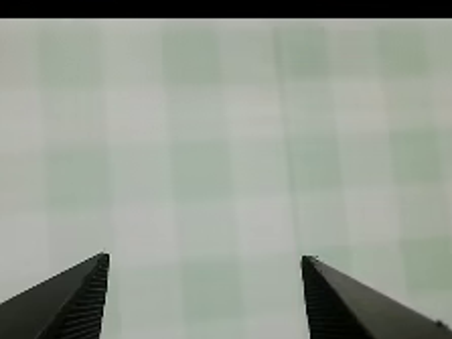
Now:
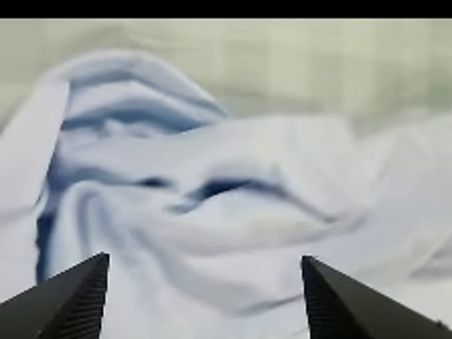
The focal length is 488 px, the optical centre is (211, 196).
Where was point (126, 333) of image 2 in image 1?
out of view
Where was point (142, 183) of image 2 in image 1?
hidden
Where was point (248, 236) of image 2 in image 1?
hidden
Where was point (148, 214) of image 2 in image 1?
hidden
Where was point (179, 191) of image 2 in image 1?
hidden
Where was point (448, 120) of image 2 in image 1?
out of view
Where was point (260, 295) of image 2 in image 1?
out of view
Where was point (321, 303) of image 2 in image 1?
on the gripper
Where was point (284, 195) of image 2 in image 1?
out of view
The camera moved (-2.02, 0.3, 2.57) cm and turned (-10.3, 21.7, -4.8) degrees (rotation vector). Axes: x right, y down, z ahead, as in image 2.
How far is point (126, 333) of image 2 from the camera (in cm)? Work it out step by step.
Same point in image 1: out of view, so can't triangulate
Depth by eye ≈ 31.0 cm
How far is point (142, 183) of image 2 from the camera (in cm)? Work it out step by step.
Same point in image 1: hidden, so can't triangulate
Depth by eye ≈ 30.7 cm
